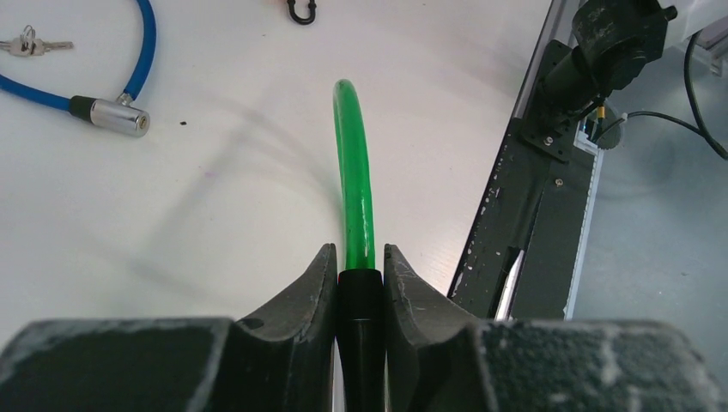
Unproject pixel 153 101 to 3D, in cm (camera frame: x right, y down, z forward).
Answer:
(-21.1, -10.5, 36.3)

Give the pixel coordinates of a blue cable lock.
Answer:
[147,34]

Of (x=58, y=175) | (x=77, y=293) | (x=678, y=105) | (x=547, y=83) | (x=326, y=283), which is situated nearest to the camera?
(x=326, y=283)

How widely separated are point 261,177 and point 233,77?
121 mm

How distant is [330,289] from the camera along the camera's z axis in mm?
102

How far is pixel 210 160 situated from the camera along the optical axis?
35.5 cm

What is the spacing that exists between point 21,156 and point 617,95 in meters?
0.708

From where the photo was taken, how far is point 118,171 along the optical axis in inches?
13.01

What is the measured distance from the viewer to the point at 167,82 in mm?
374

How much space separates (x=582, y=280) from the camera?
0.401m

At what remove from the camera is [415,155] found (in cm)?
41.4

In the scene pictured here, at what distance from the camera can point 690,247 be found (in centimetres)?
45.8

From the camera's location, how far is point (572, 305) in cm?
38.7

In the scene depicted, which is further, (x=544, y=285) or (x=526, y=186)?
(x=526, y=186)

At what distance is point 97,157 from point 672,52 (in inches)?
32.58

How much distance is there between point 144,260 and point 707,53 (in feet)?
2.933

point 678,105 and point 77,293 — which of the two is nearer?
point 77,293

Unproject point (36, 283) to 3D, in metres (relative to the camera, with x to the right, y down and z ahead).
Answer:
(-0.257, 0.059, 0.285)
